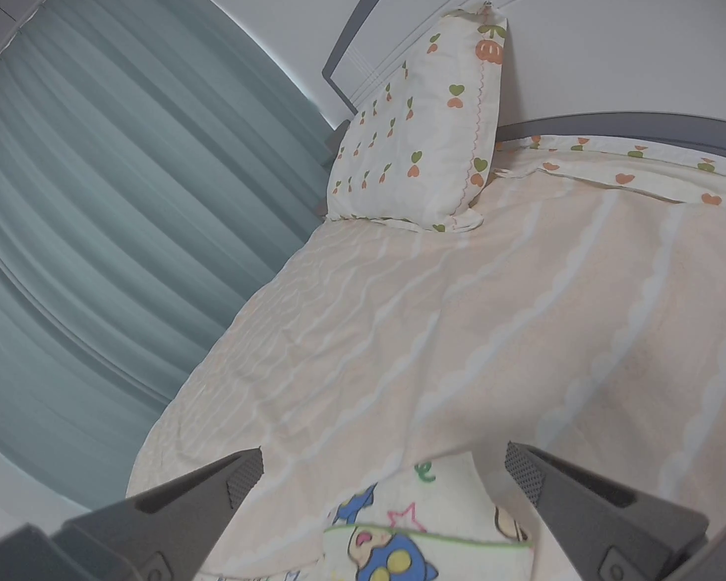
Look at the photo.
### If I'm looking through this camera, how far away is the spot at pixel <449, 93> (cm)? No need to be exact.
33

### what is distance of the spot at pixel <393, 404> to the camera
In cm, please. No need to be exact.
22

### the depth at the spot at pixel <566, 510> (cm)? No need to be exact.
4

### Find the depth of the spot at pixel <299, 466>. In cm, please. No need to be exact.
24

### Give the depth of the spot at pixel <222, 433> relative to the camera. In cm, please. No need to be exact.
41

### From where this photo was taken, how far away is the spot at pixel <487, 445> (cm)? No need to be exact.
14

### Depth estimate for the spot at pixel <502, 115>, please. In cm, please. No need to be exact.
44

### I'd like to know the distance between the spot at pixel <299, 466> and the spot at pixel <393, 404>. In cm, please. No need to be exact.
13

